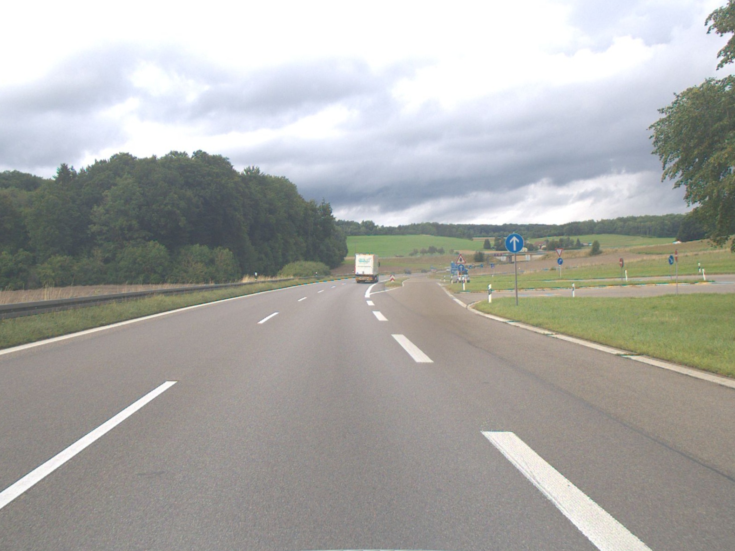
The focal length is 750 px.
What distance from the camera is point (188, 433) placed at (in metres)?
7.03

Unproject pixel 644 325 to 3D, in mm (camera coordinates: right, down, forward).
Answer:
(7066, 1200, 19413)

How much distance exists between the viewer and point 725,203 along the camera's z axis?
72.6 ft

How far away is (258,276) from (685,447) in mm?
52840

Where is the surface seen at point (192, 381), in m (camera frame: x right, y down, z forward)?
(-2.40, 1.38, 10.22)

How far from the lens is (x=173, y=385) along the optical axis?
9.90m

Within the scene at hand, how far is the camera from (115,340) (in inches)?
635

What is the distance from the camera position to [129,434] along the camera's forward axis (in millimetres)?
6868

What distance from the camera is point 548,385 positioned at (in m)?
10.5

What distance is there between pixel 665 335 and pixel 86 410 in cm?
1163

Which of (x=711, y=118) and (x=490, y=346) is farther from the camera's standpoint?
(x=711, y=118)

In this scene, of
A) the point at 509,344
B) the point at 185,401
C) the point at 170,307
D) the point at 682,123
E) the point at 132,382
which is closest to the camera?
the point at 185,401

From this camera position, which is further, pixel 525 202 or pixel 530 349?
pixel 525 202

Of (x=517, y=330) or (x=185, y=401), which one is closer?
(x=185, y=401)

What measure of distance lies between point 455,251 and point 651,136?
53237 mm

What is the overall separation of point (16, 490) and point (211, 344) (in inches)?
417

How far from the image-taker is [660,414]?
329 inches

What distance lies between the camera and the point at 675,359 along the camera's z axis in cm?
1339

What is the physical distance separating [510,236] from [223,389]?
72.3 ft

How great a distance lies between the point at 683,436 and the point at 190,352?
29.6 ft

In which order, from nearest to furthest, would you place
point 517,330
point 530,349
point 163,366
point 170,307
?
point 163,366
point 530,349
point 517,330
point 170,307

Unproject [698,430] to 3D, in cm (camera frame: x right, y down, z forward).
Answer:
(327, 146, 755)

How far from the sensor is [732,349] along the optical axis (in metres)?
13.0
